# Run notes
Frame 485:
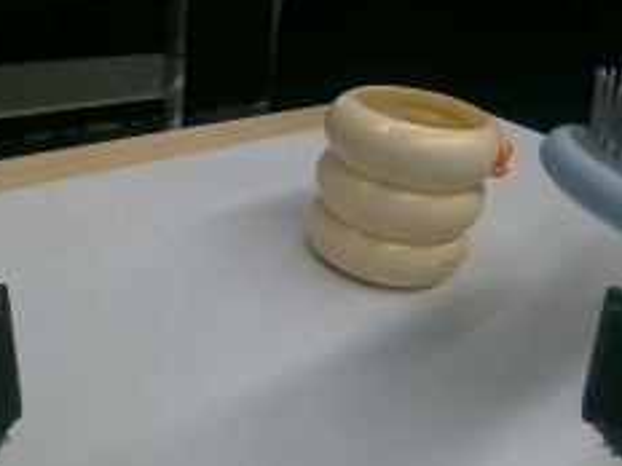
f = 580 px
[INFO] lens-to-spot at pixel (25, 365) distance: 0.242 m
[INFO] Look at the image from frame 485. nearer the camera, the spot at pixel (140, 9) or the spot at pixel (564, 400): The spot at pixel (564, 400)
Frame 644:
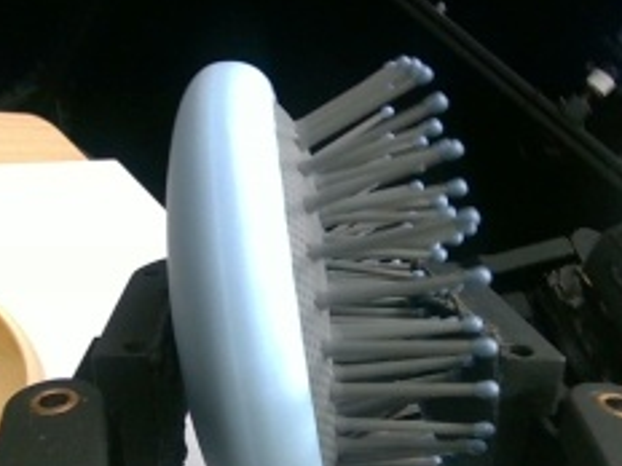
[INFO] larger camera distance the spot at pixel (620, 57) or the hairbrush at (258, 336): The spot at pixel (620, 57)
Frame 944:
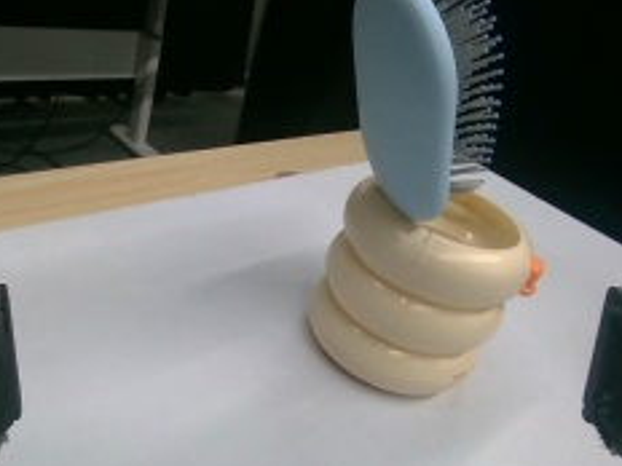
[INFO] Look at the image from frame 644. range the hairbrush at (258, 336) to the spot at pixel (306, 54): 1.311 m
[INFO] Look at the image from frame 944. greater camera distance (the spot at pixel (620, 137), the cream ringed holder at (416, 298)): The spot at pixel (620, 137)
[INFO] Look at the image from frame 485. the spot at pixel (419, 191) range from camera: 0.324 m
